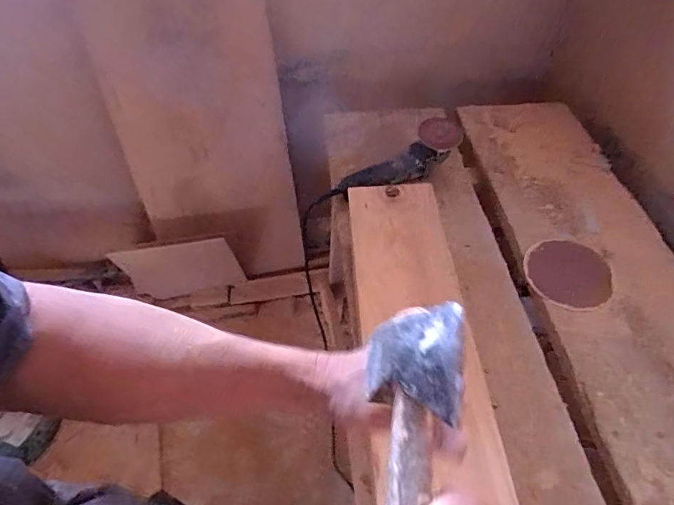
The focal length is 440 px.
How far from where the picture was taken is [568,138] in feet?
3.753

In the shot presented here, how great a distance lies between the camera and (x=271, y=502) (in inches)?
49.86

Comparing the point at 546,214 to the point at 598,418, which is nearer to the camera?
the point at 598,418

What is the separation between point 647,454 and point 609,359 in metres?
0.149

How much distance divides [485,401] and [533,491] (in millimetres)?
183

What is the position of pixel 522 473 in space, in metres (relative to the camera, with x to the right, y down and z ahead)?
(0.268, 0.319, 0.610)

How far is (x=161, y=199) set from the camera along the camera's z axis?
1.488 meters

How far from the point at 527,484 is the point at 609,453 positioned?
137 mm

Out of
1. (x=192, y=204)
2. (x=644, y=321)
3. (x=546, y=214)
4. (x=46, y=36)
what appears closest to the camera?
(x=644, y=321)

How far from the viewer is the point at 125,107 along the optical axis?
1.384m

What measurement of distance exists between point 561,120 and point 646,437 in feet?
2.853

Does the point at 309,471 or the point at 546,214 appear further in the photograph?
the point at 309,471

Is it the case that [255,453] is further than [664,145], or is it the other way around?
[255,453]

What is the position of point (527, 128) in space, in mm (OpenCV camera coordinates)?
(535, -350, 1188)

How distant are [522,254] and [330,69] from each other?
93.5 centimetres

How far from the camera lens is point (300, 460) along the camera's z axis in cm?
130.9

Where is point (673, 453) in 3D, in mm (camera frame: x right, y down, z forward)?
(491, 294, 598)

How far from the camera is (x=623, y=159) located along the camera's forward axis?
3.797 feet

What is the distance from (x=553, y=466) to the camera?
60.6 cm

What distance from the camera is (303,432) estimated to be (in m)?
1.339

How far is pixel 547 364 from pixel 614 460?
16.5 cm

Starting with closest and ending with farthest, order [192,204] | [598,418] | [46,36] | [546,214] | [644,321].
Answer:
[598,418] < [644,321] < [546,214] < [46,36] < [192,204]

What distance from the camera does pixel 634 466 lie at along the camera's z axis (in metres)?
0.598
